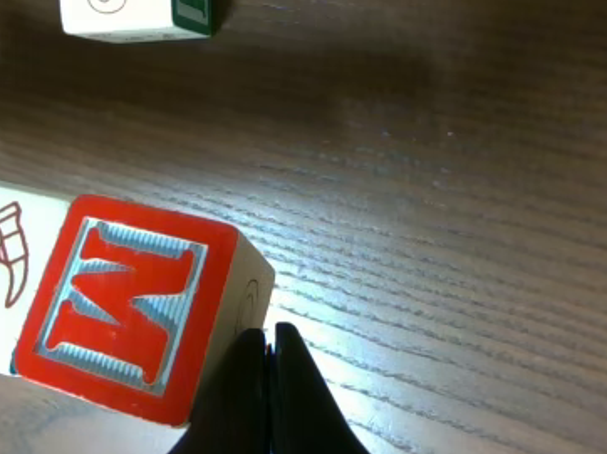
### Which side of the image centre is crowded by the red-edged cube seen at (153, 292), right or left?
left

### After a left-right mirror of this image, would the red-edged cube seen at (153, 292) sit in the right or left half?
right

